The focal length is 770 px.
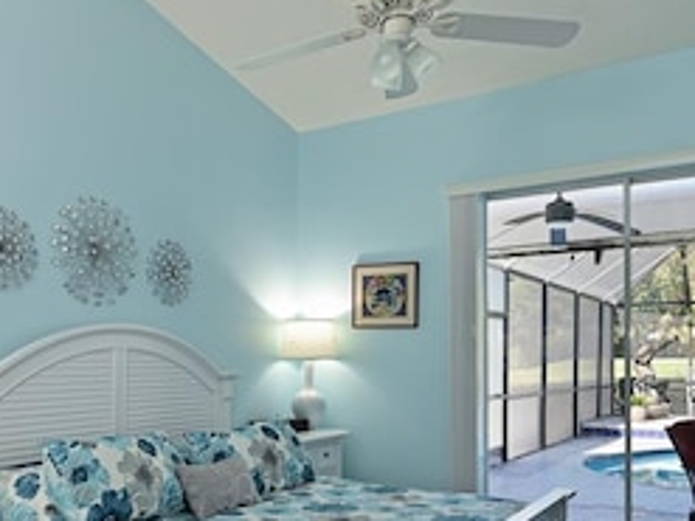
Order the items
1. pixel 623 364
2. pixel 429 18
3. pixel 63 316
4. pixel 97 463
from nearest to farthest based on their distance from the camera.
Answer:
pixel 429 18, pixel 97 463, pixel 63 316, pixel 623 364

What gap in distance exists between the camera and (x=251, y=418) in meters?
5.13

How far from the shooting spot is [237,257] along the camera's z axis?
5127 mm

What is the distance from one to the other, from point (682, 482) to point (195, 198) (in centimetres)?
367

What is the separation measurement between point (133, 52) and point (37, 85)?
2.46ft

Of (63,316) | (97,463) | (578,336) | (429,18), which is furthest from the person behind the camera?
(578,336)

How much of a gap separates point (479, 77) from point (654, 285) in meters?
1.64

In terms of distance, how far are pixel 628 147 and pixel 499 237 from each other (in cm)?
106

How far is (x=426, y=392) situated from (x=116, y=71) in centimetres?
278

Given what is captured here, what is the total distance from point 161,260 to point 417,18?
8.22 ft

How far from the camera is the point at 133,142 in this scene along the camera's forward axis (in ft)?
14.4

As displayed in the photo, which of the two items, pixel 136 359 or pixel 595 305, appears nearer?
pixel 136 359

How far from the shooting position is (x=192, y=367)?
14.8 ft

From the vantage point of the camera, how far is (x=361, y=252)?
5502 millimetres

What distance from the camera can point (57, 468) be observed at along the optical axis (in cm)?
299

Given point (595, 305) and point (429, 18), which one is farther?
point (595, 305)

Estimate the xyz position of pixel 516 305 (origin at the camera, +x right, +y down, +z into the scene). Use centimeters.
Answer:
(118, 35, 562)

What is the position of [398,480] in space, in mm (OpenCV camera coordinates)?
(329, 1521, 5159)

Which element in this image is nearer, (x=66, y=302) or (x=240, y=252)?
(x=66, y=302)

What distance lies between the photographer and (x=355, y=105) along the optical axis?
544cm

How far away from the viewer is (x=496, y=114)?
5.12m

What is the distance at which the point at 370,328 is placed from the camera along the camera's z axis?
5.39 metres

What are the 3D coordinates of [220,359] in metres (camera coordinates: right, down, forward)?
(-0.85, 0.66, 4.90)
